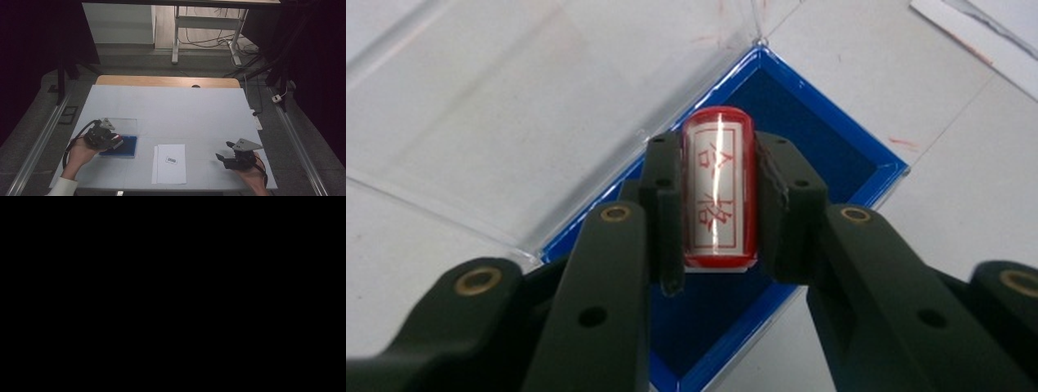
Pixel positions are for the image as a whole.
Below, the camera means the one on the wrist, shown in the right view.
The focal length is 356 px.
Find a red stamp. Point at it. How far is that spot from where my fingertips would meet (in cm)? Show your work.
Where the fingertips would meet: at (707, 180), depth ≈ 10.8 cm
Red stamp: at (718, 192), depth ≈ 10.2 cm
Ahead = object depth - fingertip depth = 10.2 - 10.8 = -0.6 cm
Right of the fingertips ≈ 0.3 cm
Down from the fingertips ≈ 0.3 cm
Total distance = √(ahead² + right² + down²) = √((-0.6)² + 0.3² + 0.3²) = 0.7 cm
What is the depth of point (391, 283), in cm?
16.1
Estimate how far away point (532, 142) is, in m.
0.170
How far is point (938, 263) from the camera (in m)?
0.152
